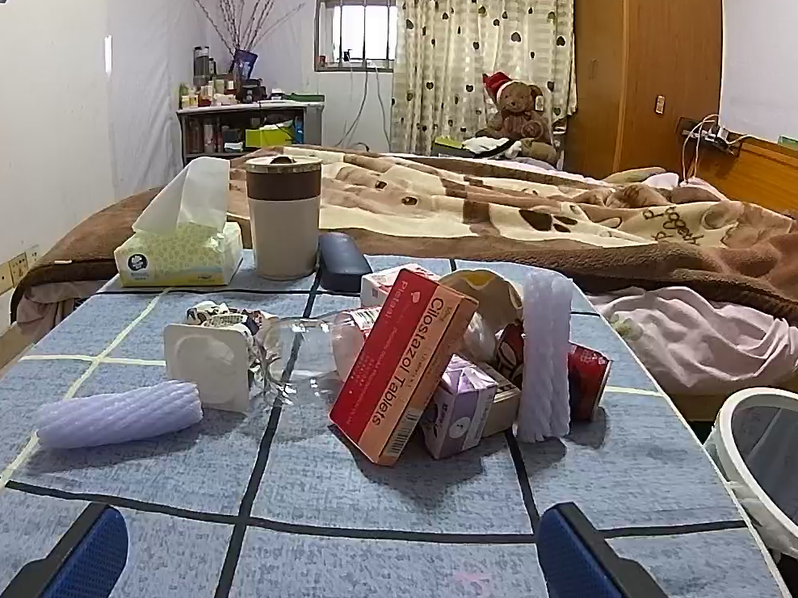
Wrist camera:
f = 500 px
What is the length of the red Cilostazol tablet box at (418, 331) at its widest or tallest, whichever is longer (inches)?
4.3 inches

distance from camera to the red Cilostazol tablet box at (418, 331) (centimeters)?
28.7 centimeters

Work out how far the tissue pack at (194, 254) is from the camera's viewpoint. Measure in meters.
0.526 meters

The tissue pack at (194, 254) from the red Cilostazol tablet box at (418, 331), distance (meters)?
0.330 meters

